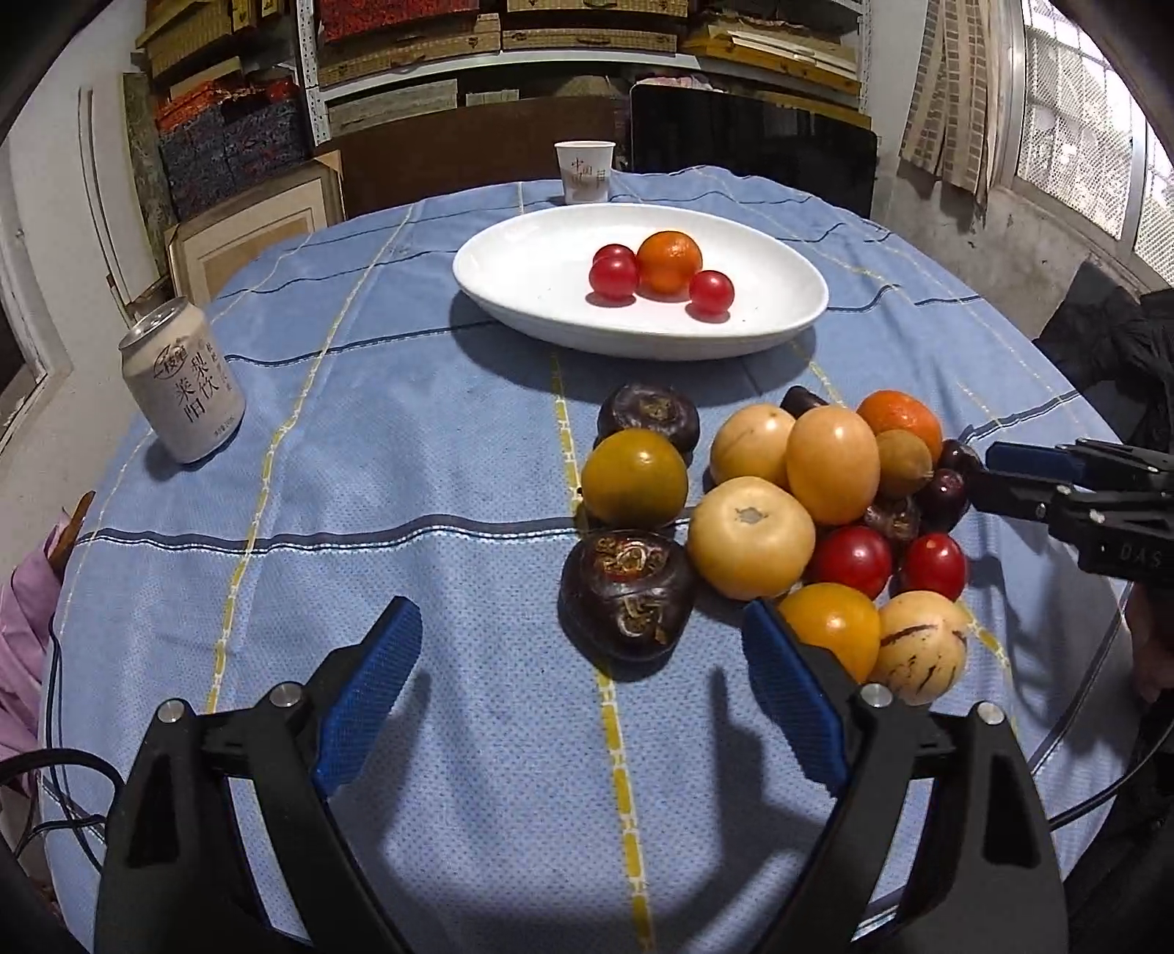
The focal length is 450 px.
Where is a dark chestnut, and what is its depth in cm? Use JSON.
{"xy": [629, 584], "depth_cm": 13.1}
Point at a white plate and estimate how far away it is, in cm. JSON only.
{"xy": [527, 266], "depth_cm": 30.9}
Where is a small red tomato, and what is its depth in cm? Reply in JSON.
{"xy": [853, 558], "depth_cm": 13.0}
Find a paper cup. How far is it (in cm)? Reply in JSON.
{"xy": [585, 160], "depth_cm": 42.4}
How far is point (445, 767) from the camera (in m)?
0.111
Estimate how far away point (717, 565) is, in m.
0.134
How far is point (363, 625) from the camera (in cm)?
14.2
